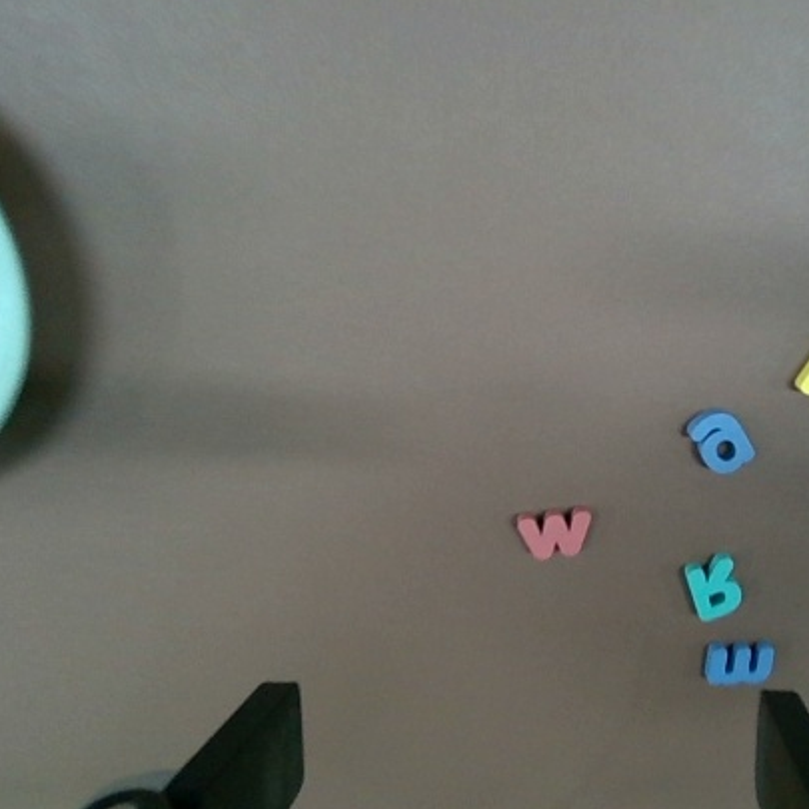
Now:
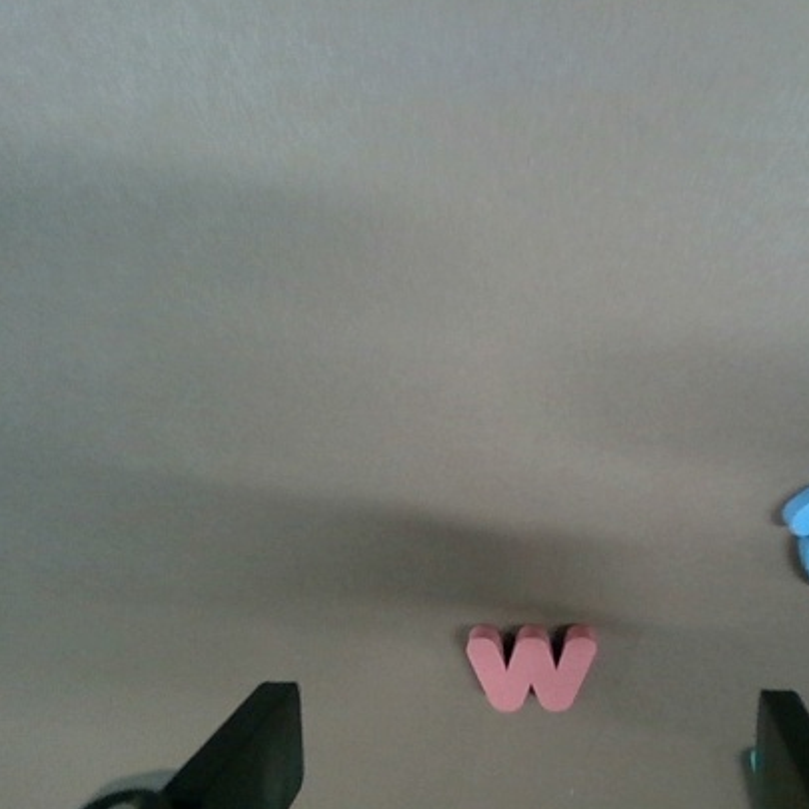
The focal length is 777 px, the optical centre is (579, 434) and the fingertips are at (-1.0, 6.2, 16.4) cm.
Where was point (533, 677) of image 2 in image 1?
[556, 538]
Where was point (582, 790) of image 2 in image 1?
[590, 601]
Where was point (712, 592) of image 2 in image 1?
[652, 478]
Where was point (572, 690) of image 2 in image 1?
[579, 542]
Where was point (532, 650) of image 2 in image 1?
[554, 522]
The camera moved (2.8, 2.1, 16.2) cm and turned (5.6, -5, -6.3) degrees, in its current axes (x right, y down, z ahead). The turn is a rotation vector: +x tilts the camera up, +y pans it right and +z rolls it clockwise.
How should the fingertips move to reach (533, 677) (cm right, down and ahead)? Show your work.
Same point in image 1: (556, 538)
Lens distortion: small
Without the rotation = (556, 538) rotated by (-5.6, 5, 6.3) degrees = (608, 617)
Parallax in x = 608 − 533 = 75 px
Pixels from centre = 608 − 579 = 29 px
Depth = (focal length × move right − pixels from centre × move ahead) / parallax = (777 × 2.8 − 29 × 16.2) / 75 = (2175.6 − 469.8) / 75 = 1705.8 / 75 = 22.7 cm
Right of the camera = (x − centre x) × depth / focal length = (533 − 579) × 22.7 / 777 = -1.3 cm
Down from the camera = (y − centre y) × depth / focal length = (677 − 434) × 22.7 / 777 = 7.1 cm
Offset = (right, down, depth) − fingertips = (-1.3, 7.1, 22.7) − (-1.0, 6.2, 16.4) = (-0.3, 0.9, 6.3) cm
Between the fingers? no
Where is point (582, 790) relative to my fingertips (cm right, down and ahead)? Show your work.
Same point in image 1: (590, 601)
Lens distortion: small
Without the rotation = (590, 601) rotated by (-5.6, 5, 6.3) degrees = (636, 687)
Parallax in y = 687 − 790 = -103 px
Pixels from centre = 687 − 434 = 253 px
Depth = (focal length × move down − pixels from centre × move ahead) / parallax = (777 × 2.1 − 253 × 16.2) / (-103) = (1631.7 − 4098.6) / (-103) = -2466.9 / (-103) = 24.0 cm
Right of the camera = (x − centre x) × depth / focal length = (582 − 579) × 24.0 / 777 = 0.1 cm
Down from the camera = (y − centre y) × depth / focal length = (790 − 434) × 24.0 / 777 = 11.0 cm
Offset = (right, down, depth) − fingertips = (0.1, 11.0, 24.0) − (-1.0, 6.2, 16.4) = (1.1, 4.8, 7.6) cm
Between the fingers? no
